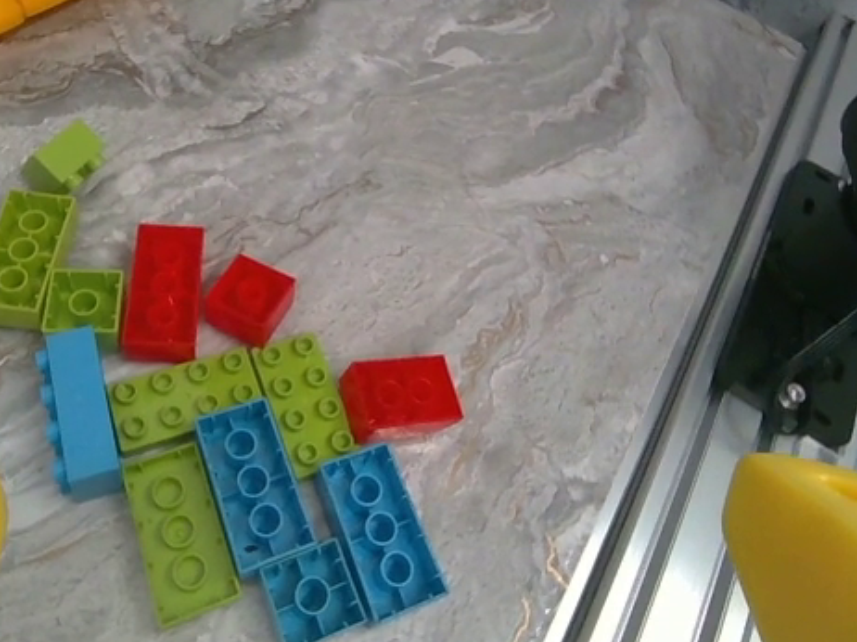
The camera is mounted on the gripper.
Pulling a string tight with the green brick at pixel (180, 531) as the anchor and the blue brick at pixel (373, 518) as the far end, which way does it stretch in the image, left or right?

right

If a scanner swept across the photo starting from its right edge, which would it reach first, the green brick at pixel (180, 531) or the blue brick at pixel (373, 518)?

the blue brick

